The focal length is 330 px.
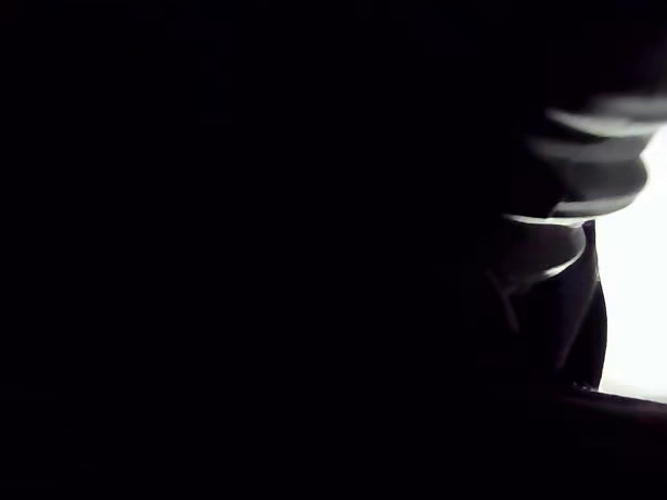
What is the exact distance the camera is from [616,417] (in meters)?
0.041

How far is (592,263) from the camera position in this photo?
10.5 cm

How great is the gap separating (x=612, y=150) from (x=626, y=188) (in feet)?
0.034

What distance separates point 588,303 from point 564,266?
45 mm

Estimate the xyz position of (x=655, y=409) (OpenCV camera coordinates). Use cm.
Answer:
(4.5, 2.2, 4.3)

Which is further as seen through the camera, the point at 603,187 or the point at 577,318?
the point at 577,318

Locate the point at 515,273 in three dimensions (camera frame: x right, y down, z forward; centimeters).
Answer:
(4.0, 0.5, 7.0)

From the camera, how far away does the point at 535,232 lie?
0.074 m

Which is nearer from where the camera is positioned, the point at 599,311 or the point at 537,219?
the point at 537,219

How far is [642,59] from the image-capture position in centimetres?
6.9

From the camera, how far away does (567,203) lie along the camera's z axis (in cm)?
7.7

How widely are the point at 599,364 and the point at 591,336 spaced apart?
2.2 cm

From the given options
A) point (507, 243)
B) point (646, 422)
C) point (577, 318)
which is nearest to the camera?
point (646, 422)

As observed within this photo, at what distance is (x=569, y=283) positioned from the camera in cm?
10.3

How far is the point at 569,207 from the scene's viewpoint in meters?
0.077

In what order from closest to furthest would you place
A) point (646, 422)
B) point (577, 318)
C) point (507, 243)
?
point (646, 422), point (507, 243), point (577, 318)

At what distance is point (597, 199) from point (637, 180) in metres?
0.013

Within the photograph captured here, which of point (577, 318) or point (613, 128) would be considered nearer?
point (613, 128)

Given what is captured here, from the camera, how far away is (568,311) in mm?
105

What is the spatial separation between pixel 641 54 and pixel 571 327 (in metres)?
0.079

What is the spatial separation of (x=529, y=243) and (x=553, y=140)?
0.081ft

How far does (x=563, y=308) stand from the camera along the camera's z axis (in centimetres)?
10.4

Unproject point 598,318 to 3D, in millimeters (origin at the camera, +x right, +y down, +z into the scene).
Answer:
(96, 25, 114)
